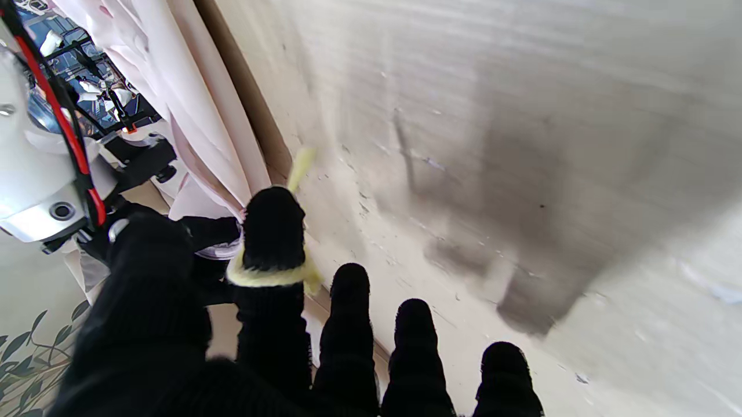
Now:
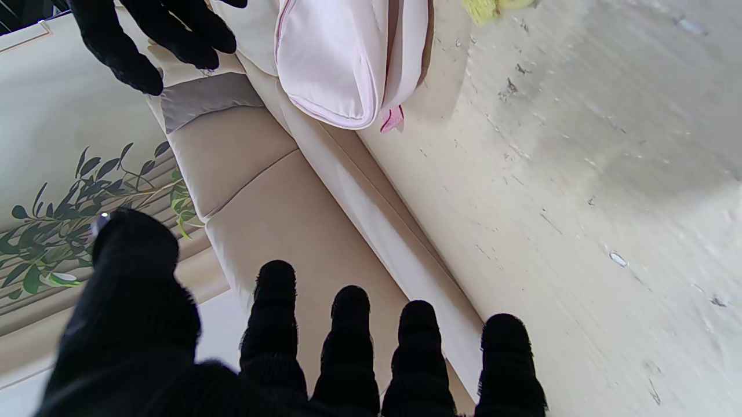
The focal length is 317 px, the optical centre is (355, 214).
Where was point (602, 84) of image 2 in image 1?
[413, 205]
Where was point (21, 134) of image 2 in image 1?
out of view
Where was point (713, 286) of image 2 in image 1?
[567, 364]
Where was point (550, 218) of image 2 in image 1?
[441, 313]
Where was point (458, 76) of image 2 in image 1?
[330, 201]
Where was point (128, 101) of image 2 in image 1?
[44, 266]
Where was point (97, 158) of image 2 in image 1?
[4, 337]
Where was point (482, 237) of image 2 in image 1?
hidden
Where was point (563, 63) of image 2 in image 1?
[384, 191]
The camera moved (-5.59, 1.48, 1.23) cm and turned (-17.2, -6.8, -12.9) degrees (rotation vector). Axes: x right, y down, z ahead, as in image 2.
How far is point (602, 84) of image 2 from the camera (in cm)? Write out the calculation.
Same point in image 1: (413, 205)
Lens distortion: small
Without the rotation = (413, 205) rotated by (17.2, 6.8, 12.9) degrees = (469, 124)
Shift in x = 469 − 602 = -133 px
Pixels from centre = 469 − 355 = 114 px
Depth = (focal length × move right − pixels from centre × move ahead) ÷ shift = (317 × (-5.59) − 114 × 1.23) ÷ (-133) = (-1772.03 − 140.22) ÷ (-133) = -1912.25 ÷ (-133) = 14.4 cm
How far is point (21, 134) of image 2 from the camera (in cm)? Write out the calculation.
Same point in image 1: out of view, so can't triangulate
Depth by eye ≈ 63.7 cm
